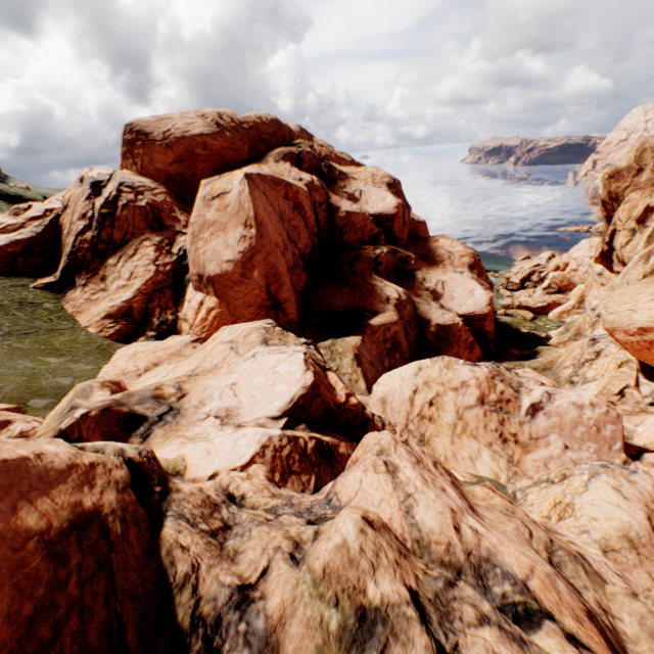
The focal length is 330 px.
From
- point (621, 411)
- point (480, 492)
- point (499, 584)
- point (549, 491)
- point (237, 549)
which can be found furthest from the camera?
point (621, 411)

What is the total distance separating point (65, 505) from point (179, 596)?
1.11 m

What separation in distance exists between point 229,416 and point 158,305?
19.1 m

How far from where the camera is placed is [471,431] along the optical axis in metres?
16.4

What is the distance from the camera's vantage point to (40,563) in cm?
197

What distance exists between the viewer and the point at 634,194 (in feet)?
92.4

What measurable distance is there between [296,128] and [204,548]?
2265 inches

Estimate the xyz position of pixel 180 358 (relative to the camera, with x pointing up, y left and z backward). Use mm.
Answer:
(-2209, 10391, -23172)

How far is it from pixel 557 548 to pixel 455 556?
2036 mm

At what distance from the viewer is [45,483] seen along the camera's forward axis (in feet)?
7.63

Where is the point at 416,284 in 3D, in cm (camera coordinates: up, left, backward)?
(464, -979, -3581)

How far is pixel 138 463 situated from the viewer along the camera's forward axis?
3.21 m

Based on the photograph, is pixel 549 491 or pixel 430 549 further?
pixel 549 491

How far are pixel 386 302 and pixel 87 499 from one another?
28547 millimetres

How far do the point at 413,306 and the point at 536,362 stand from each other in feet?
45.6

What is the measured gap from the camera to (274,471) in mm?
10234

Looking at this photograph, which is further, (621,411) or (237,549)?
(621,411)

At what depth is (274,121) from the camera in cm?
4119

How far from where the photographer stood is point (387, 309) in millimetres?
29078

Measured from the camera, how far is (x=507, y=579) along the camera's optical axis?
127 inches

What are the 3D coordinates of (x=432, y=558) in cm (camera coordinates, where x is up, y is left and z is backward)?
(-237, -108, -335)

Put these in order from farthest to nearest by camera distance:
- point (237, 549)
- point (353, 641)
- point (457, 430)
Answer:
1. point (457, 430)
2. point (237, 549)
3. point (353, 641)

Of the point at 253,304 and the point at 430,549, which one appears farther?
the point at 253,304
